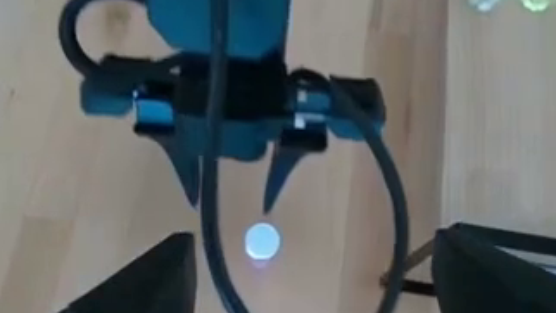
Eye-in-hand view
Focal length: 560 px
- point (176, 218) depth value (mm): 492
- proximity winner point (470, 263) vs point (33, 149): point (470, 263)
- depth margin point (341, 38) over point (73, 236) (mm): 94
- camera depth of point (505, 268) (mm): 86
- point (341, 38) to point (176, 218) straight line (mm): 247
